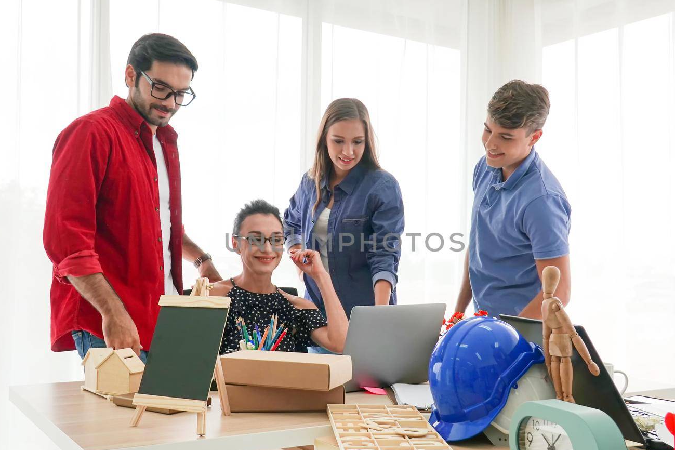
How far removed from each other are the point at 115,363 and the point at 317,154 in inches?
45.2

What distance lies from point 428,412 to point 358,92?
92.2 inches

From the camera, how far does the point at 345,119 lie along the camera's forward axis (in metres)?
2.24

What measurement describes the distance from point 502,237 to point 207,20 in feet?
5.69

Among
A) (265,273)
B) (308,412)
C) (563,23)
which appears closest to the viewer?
(308,412)

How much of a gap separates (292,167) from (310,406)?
2009 millimetres

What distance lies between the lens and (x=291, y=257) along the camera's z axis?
2.00 meters

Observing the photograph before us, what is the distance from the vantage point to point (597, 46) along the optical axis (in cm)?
350

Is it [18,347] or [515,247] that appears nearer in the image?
[515,247]

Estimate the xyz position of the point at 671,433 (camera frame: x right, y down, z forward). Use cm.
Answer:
(55, 34, 111)

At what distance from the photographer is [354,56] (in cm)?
343

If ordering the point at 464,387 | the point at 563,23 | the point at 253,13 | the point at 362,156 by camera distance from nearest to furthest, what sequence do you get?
the point at 464,387 < the point at 362,156 < the point at 253,13 < the point at 563,23

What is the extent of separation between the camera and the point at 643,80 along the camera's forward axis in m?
3.28

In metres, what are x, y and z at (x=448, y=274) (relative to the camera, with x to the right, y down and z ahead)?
(0.61, 0.27, 3.70)

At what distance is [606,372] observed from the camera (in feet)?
3.45

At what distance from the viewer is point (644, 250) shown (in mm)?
3275

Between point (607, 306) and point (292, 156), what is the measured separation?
1.75 meters

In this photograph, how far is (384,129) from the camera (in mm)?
3539

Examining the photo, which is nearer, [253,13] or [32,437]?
[32,437]

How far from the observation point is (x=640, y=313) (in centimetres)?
329

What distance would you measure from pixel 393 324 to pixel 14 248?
1716 mm

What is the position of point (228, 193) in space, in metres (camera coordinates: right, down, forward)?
(-0.48, -0.14, 3.04)

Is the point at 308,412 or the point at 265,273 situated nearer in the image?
the point at 308,412
